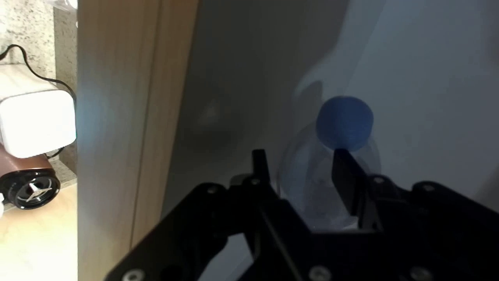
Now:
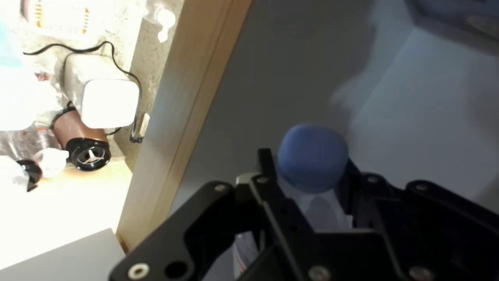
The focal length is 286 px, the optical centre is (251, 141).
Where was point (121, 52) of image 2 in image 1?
[37, 55]
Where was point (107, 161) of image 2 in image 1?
[57, 190]
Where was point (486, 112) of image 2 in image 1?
out of view
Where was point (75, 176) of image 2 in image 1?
[22, 216]
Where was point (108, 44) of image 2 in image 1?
[16, 48]
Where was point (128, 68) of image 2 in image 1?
[52, 74]
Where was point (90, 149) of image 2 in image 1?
[31, 182]
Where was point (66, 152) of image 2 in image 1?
[1, 194]
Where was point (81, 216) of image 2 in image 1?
[41, 263]
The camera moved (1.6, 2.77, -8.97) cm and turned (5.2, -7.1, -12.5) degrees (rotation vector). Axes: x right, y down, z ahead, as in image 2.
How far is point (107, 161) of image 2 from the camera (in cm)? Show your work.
Match in image 1: (57, 190)
Lens distortion: small
Without the rotation = (57, 190) rotated by (-5.2, 7.1, 12.5) degrees = (95, 175)
Parallax in y = 175 - 161 = 14 px
Pixels from centre = 175 - 141 = 34 px
Depth = (focal length · move down - pixels from centre · move ahead) / parallax = (286 · 2.77 - 34 · (-8.97)) / 14 = (792.22 - (-304.98)) / 14 = 1097.2 / 14 = 78.4 cm
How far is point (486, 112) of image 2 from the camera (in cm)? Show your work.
Match in image 1: out of view, so can't triangulate
Depth by eye ≈ 31.4 cm
